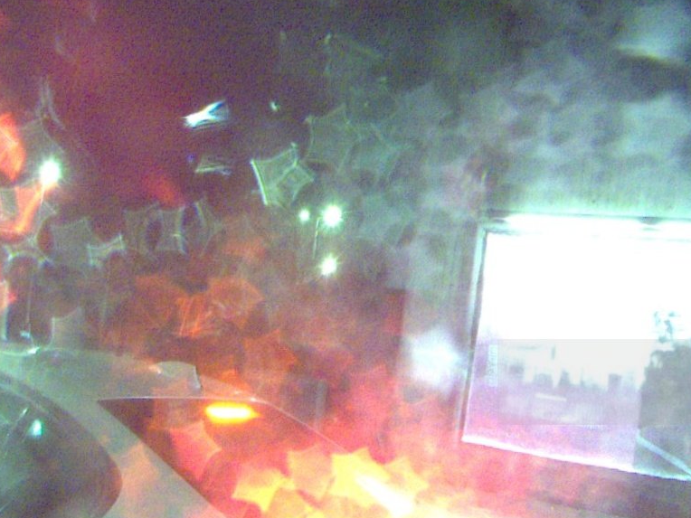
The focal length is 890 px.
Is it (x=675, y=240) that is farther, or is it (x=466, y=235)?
(x=466, y=235)

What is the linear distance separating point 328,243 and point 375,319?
1939 cm

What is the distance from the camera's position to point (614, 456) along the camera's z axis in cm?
1041

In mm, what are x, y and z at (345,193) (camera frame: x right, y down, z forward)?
(-97, -2486, 36826)

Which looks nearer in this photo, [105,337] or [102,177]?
[102,177]

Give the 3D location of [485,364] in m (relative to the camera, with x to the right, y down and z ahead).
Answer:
(1.64, 1.24, 11.05)

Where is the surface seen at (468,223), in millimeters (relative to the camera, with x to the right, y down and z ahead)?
(1454, -400, 11474)

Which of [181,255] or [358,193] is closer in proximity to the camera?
[181,255]

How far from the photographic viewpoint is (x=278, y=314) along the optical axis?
17755mm

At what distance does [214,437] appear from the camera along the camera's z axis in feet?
9.57

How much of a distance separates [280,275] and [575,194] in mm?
25836

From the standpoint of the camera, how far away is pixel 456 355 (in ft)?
37.1

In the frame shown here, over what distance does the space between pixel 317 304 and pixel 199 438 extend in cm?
1496

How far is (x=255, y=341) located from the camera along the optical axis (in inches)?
632

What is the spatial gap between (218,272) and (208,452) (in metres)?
67.4

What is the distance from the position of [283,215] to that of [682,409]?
94.7 feet

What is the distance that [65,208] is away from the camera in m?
72.9

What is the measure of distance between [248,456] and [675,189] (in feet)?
28.9

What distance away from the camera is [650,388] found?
34.0ft

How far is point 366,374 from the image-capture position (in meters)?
14.2

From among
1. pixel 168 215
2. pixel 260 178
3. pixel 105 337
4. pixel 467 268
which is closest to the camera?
pixel 467 268

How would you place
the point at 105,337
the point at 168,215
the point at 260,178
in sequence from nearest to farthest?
the point at 168,215 < the point at 260,178 < the point at 105,337

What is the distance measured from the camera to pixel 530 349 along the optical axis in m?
10.9
